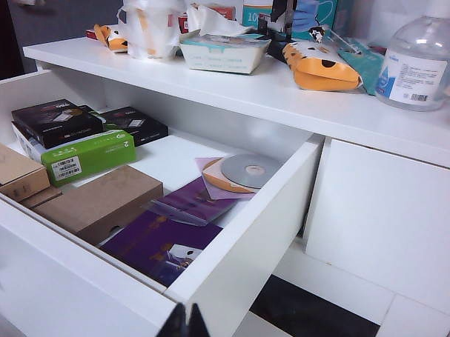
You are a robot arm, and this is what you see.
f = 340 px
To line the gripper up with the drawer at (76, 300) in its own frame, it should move 9.4 centimeters to the left and 12.2 centimeters down.
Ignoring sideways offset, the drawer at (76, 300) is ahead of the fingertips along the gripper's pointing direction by 9.8 centimeters.
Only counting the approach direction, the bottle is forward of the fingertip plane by 34.9 centimeters.
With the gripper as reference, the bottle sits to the right.
